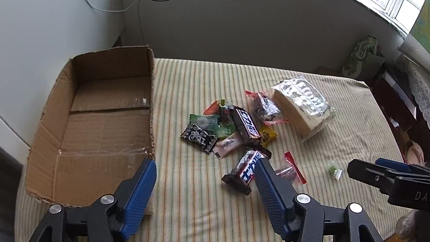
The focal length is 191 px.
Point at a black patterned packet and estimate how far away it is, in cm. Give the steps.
Pixel: (198, 137)
Edges: (185, 129), (215, 146)
Span in pixels = √((215 - 185)² + (146 - 129)²) = 34 px
Real span ≈ 5.0 cm
Depth = focal length × real span / span in pixels = 191 × 5.0 / 34 = 28.1 cm
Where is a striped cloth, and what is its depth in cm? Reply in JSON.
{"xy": [209, 232], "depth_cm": 19.9}
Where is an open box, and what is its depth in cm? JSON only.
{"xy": [110, 120], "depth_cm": 27.8}
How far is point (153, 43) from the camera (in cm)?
75.4
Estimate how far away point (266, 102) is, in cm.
30.1
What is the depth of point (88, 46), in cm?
43.8
